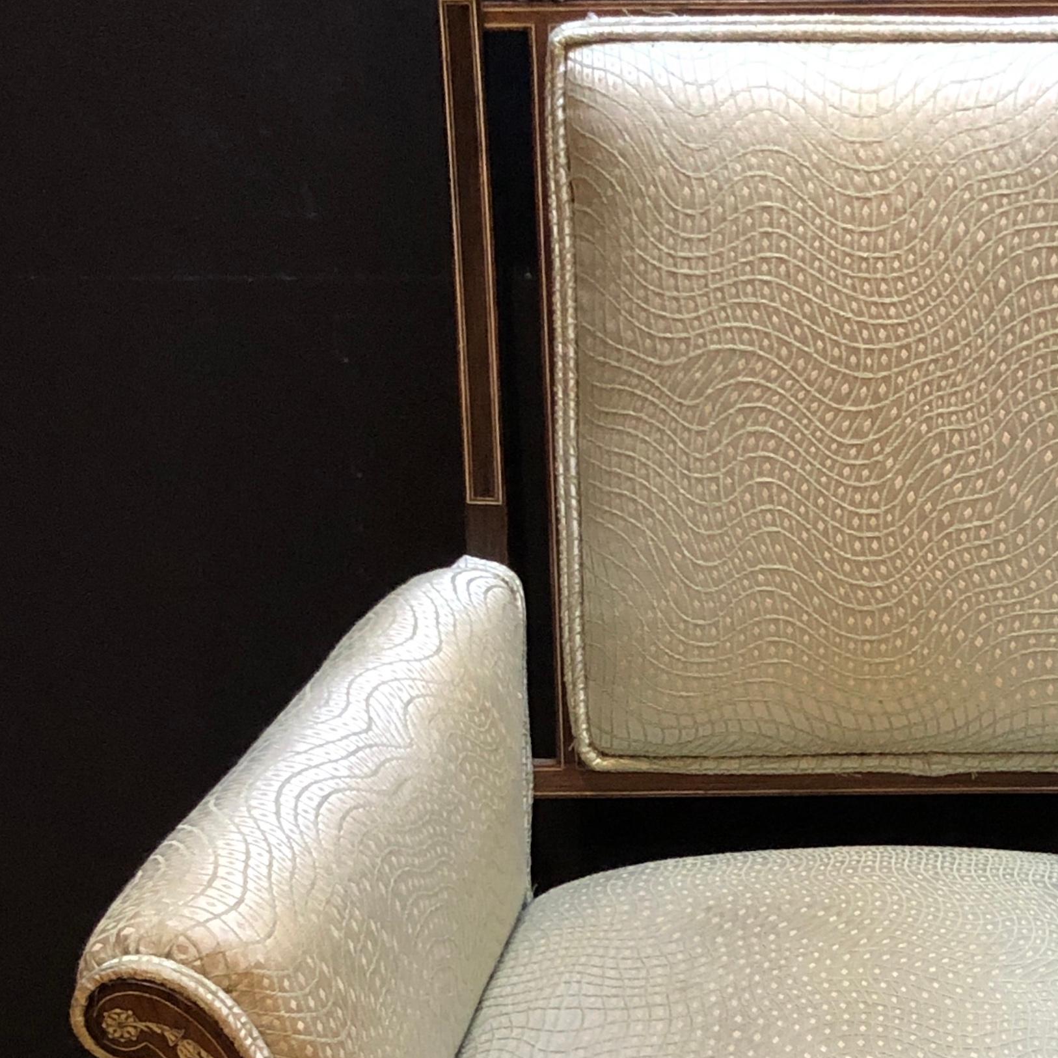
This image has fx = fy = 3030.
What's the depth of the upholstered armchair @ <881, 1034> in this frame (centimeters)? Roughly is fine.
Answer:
The upholstered armchair @ <881, 1034> sits about 154 cm away.
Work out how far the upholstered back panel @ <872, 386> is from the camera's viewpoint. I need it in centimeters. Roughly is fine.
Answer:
About 167 cm from the camera.
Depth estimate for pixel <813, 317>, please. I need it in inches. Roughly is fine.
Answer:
Depth: 66 in.
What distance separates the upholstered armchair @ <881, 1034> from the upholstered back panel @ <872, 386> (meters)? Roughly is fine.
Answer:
Straight line: 0.38 m.
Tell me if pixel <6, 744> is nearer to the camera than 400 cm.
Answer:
yes
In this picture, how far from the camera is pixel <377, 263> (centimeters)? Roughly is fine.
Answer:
Maybe 183 cm.
